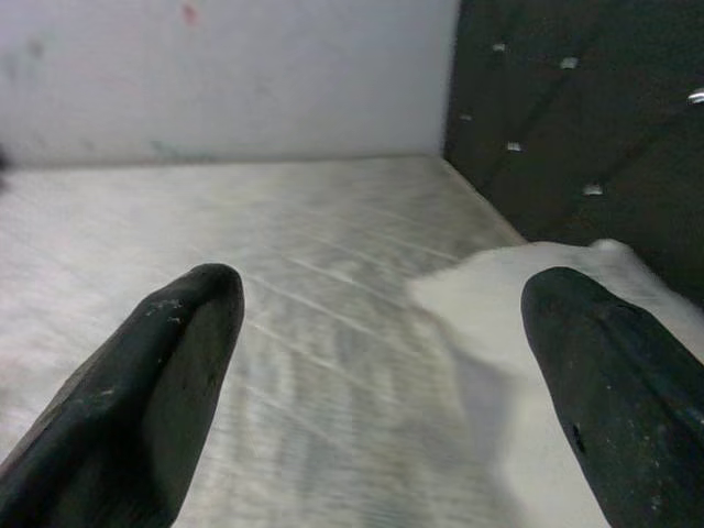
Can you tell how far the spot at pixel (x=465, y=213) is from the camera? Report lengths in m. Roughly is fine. Roughly 1.00 m.
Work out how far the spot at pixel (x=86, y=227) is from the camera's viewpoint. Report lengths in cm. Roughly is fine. Roughly 93 cm.
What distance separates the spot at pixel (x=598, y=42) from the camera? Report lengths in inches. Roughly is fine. Roughly 26 in.
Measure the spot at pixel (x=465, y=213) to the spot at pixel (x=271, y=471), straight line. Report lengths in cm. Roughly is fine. Roughly 71 cm.
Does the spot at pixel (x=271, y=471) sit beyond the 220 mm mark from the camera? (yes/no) Yes.
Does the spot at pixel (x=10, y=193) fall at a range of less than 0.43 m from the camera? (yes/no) No.
